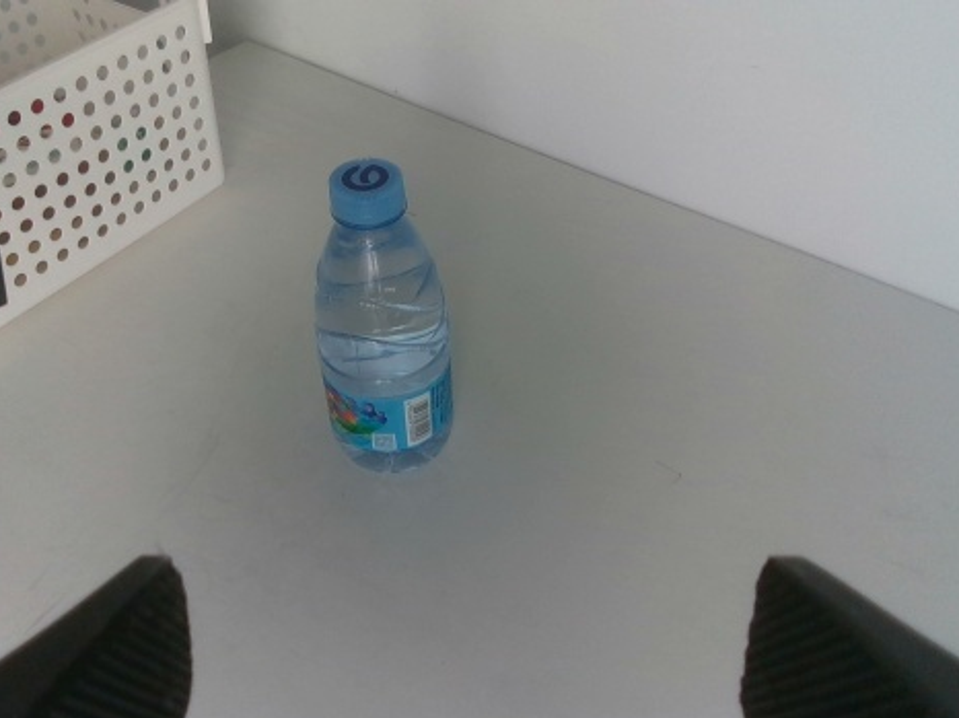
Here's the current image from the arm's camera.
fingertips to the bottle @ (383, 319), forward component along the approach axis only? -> 0.293 meters
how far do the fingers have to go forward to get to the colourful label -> 0.312 meters
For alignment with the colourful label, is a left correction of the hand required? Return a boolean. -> true
